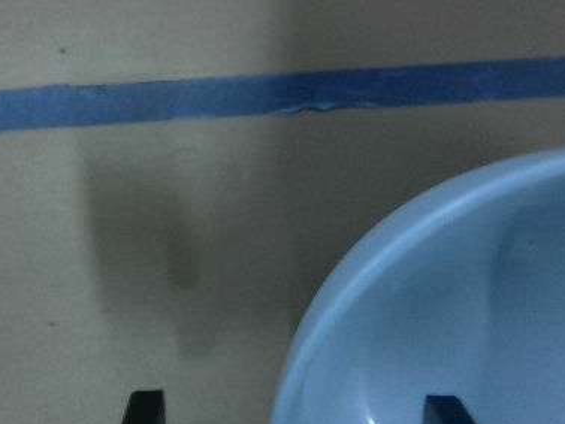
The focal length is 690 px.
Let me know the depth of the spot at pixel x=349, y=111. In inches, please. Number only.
6.9

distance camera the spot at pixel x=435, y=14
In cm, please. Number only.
17.1

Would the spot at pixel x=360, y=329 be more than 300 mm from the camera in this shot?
No.

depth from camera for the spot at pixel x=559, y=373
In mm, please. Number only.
188

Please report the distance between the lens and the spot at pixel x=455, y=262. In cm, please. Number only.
17.2

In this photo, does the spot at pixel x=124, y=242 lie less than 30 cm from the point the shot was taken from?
Yes.

